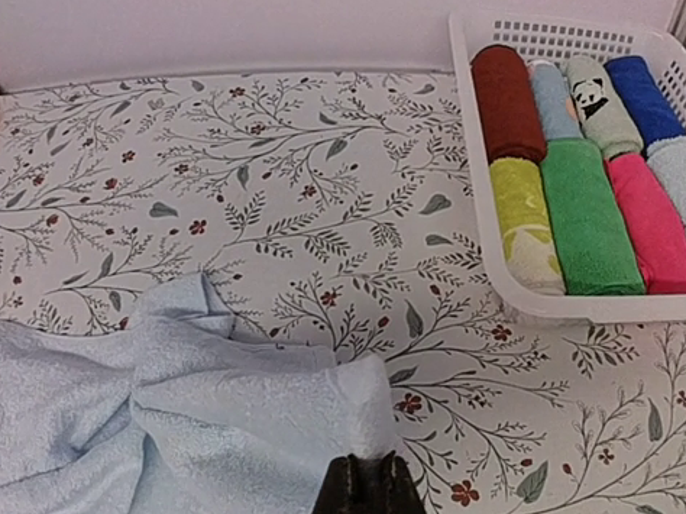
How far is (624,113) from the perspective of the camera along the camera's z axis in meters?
0.398

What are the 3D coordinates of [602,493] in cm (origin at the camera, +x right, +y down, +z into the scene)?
(18.2, 17.1, 29.1)

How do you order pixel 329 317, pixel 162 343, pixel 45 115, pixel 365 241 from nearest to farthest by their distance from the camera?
1. pixel 162 343
2. pixel 329 317
3. pixel 365 241
4. pixel 45 115

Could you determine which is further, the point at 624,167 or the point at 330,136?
the point at 330,136

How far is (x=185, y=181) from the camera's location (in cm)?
47.0

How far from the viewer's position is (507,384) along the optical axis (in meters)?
0.343

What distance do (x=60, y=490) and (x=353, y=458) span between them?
0.339 meters

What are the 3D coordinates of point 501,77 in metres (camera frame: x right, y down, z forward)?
(0.148, -0.167, 0.424)

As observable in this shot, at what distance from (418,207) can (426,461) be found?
0.721 ft

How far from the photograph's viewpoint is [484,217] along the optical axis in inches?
11.83

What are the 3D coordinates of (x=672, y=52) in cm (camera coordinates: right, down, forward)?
(35.1, -21.3, 41.1)

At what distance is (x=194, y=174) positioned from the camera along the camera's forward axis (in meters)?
0.473

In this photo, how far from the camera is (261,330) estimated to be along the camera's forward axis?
379 mm

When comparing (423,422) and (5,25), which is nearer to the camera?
(423,422)

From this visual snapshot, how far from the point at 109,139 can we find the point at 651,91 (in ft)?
1.942

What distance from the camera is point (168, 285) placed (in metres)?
0.401

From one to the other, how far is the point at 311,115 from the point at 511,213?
256 millimetres

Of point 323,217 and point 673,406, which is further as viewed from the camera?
point 323,217

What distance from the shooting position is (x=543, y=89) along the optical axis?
0.433 metres

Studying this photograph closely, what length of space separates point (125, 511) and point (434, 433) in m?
0.231

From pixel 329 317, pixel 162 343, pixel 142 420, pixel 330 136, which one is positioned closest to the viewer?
pixel 142 420

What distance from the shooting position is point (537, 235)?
1.096 ft

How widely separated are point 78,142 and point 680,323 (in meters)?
0.653
